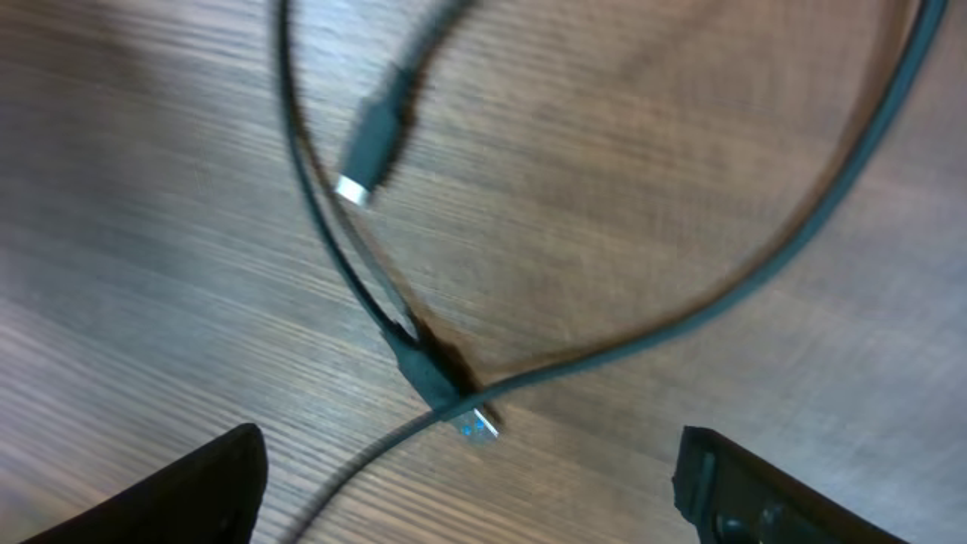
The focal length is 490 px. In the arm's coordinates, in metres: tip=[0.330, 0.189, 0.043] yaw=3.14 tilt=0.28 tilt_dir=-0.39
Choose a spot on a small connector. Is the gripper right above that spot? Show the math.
Small connector: at (434, 369)
Going straight down, the gripper lands at: (527, 331)
Offset right in the image ≈ -0.029 m
Offset up in the image ≈ -0.015 m
Image right, in the arm's axes = (cos(yaw), sin(yaw)) = (cos(3.14), sin(3.14)) = (-1.000, 0.002)
Image up, in the arm's axes = (-sin(yaw), cos(yaw)) = (-0.002, -1.000)
Move = offset right × image right + offset up × image up = -0.029 × (-1.000, 0.002) + (-0.015) × (-0.002, -1.000) = (0.029, 0.015) m
Goal = tip + move = (0.330, 0.189) + (0.029, 0.015) = (0.359, 0.204) m
Distance to move = √(0.029² + 0.015²) = 0.033 m
Lined up (within 0.02 m)? 0.033 ≥ 0.02, so no
